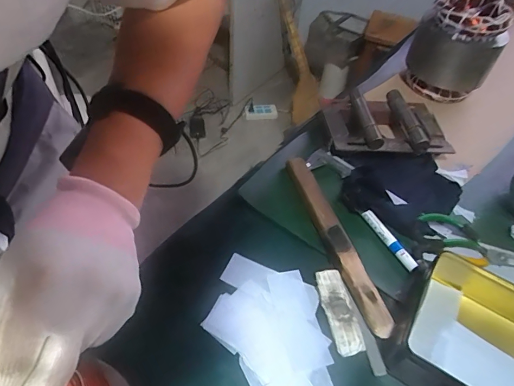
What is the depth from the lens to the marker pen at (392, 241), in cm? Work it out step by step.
Opposite edges: (364, 211), (414, 269)
Real size across the view ≈ 10.2 cm
Size in pixels = √((414 - 364)² + (269 - 211)²) = 77 px
Focal length ≈ 400 px
Depth = focal length · real size / size in pixels = 400 · 10.2 / 77 = 53.0 cm
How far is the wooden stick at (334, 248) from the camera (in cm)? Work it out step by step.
Opposite edges: (292, 159), (387, 337)
Real size across the view ≈ 26.6 cm
Size in pixels = √((387 - 292)² + (337 - 159)²) = 202 px
Depth = focal length · real size / size in pixels = 400 · 26.6 / 202 = 52.7 cm
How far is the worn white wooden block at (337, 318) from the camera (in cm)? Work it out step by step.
Opposite edges: (325, 270), (355, 354)
Real size across the view ≈ 10.5 cm
Size in pixels = √((355 - 325)² + (354 - 270)²) = 89 px
Depth = focal length · real size / size in pixels = 400 · 10.5 / 89 = 47.2 cm
